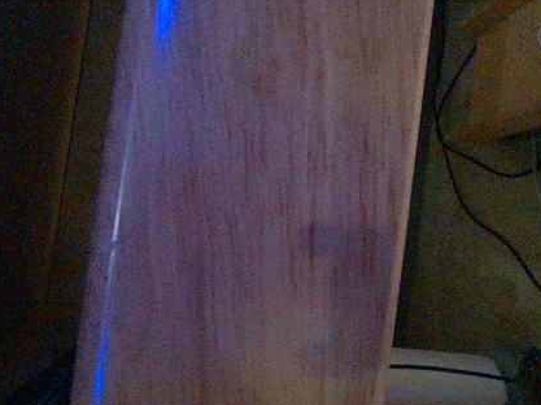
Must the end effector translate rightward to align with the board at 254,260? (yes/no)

no

